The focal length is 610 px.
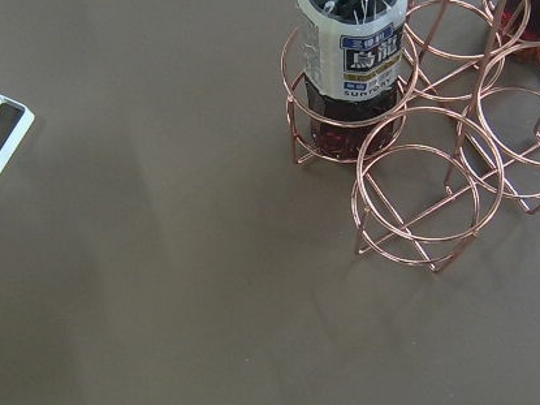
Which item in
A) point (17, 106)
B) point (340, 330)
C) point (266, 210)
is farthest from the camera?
point (17, 106)

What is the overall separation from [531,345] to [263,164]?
0.244 metres

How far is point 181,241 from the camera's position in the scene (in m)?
0.473

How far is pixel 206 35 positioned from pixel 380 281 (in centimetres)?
25.8

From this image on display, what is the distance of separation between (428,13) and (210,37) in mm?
190

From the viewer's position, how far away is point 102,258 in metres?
0.474

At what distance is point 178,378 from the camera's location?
441mm

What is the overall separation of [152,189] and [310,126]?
0.447 ft

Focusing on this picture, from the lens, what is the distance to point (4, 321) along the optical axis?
464 mm

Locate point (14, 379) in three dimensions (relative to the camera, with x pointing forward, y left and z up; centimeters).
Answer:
(44.9, 18.7, -13.0)

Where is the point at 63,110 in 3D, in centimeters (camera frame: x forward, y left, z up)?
(51.7, 17.3, 7.7)

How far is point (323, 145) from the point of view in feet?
1.508

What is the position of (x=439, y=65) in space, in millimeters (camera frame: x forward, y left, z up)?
(505, -142, 114)

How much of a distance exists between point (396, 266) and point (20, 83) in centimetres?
34.9

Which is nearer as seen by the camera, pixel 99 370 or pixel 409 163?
pixel 99 370

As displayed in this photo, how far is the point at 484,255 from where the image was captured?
1.484 ft

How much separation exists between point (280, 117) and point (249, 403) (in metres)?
0.226

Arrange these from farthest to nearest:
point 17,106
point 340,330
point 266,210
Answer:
1. point 17,106
2. point 266,210
3. point 340,330

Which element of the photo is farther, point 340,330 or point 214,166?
point 214,166

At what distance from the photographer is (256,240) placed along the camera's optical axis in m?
0.469

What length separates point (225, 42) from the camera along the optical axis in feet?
1.728

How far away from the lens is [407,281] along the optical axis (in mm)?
450
